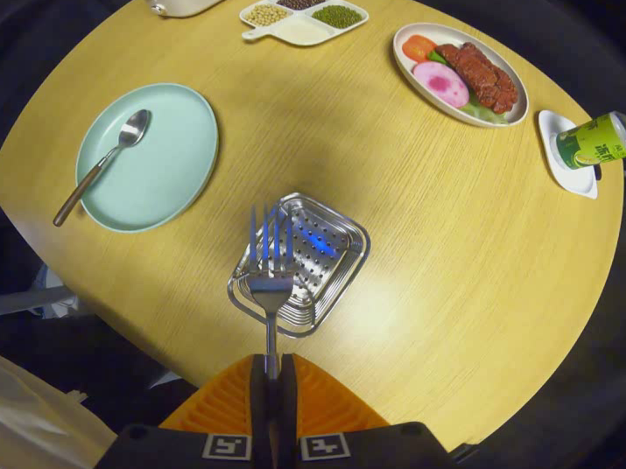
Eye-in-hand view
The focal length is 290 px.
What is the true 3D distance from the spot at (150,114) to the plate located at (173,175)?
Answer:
roughly 0.108 m
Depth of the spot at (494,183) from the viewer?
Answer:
roughly 0.291 m
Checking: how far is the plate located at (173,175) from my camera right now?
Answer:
roughly 0.285 m
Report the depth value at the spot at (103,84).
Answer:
roughly 0.301 m
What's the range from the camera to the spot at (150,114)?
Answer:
roughly 0.285 m
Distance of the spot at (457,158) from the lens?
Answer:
roughly 0.293 m
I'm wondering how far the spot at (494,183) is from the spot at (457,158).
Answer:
roughly 0.058 m
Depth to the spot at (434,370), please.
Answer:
roughly 0.276 m
